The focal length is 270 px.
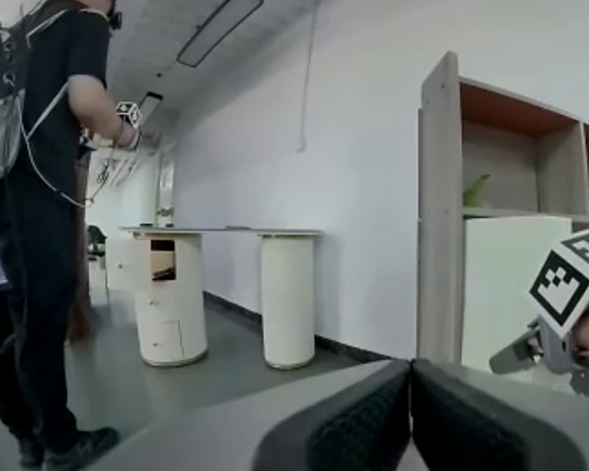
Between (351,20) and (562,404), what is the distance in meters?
2.17

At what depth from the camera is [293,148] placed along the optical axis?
6.404ft

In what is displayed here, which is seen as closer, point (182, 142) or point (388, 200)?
point (388, 200)

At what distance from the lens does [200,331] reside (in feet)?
5.53

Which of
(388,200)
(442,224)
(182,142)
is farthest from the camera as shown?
(182,142)

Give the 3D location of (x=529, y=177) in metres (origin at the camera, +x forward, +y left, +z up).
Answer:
(0.456, -0.518, 0.137)

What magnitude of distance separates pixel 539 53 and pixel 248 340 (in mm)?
2358

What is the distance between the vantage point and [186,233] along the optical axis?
154.8 cm

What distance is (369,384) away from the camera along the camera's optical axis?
0.09 meters

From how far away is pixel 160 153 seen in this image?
4.34 m

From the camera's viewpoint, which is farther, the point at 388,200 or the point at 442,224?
the point at 388,200

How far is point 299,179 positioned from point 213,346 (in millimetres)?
1242

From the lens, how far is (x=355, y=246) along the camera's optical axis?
1.47m

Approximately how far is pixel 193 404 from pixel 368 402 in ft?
4.53

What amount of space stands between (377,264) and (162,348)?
1239 millimetres

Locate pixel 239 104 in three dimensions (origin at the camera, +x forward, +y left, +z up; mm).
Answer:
(2689, 601, 1264)

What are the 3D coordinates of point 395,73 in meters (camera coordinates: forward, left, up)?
(1.292, -0.490, 0.895)

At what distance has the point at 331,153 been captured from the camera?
5.393ft

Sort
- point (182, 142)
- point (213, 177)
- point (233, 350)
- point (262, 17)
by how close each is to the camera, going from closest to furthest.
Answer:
point (233, 350)
point (262, 17)
point (213, 177)
point (182, 142)

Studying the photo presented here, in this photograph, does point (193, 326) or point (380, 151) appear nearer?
point (380, 151)

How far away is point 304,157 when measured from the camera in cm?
185.1

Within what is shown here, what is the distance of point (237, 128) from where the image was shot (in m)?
2.67

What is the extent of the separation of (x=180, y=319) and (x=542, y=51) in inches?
86.80
